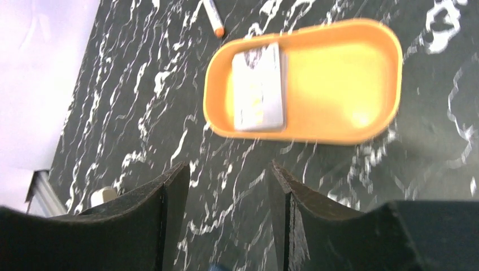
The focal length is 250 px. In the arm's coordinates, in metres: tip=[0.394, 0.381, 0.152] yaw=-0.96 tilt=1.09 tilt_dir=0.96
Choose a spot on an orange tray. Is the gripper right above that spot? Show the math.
Orange tray: at (344, 55)
Going straight down, the gripper lands at: (299, 165)
Gap right in the image: about 0.053 m
Gap up in the image: about 0.107 m
Image right, in the arm's axes = (cos(yaw), sin(yaw)) = (cos(-0.96), sin(-0.96)) = (0.574, -0.819)
Image up, in the arm's axes = (-sin(yaw), cos(yaw)) = (0.819, 0.574)
Move = gap right * image right + gap up * image up = 0.053 * (0.574, -0.819) + 0.107 * (0.819, 0.574) = (0.118, 0.018) m
New position = tip + move = (0.394, 0.381) + (0.118, 0.018) = (0.512, 0.399) m
Length of the move = sqrt(0.118^2 + 0.018^2) = 0.119 m
Lined up (within 0.02 m)? 0.119 >= 0.02, so no
